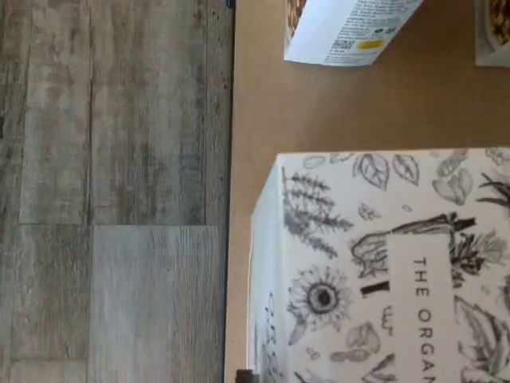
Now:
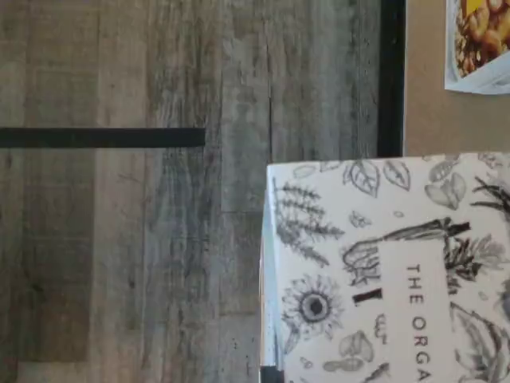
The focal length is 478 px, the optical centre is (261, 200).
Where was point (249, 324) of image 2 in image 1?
[50, 374]
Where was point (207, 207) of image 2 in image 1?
[1, 218]
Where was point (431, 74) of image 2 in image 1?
[266, 40]
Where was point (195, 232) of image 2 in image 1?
out of view
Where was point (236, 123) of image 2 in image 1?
[44, 110]
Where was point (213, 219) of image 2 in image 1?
[8, 234]
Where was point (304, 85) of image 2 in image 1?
[135, 65]
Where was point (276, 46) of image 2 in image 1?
[102, 17]
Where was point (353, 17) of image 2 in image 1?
out of view
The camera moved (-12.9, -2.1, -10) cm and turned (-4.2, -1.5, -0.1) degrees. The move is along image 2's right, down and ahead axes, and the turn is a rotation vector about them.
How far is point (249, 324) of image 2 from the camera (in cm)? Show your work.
In image 1: (50, 374)
Lens distortion: small
Without the rotation = (50, 374) rotated by (4.2, 1.5, 0.1) degrees = (69, 333)
Disparity in x = 69 - 249 = -180 px
Pixels from centre = 69 - 261 = -192 px
Depth = (focal length * move right - pixels from centre * move ahead) / disparity = (478 * (-12.9) - (-192) * (-10)) / (-180) = (-6166.2 - 1920) / (-180) = -8086.2 / (-180) = 44.9 cm
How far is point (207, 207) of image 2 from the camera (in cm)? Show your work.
In image 1: (1, 218)
Lens distortion: small
Without the rotation = (1, 218) rotated by (4.2, 1.5, 0.1) degrees = (17, 182)
Disparity in x = 17 - 207 = -190 px
Pixels from centre = 17 - 261 = -244 px
Depth = (focal length * move right - pixels from centre * move ahead) / disparity = (478 * (-12.9) - (-244) * (-10)) / (-190) = (-6166.2 - 2440) / (-190) = -8606.2 / (-190) = 45.3 cm
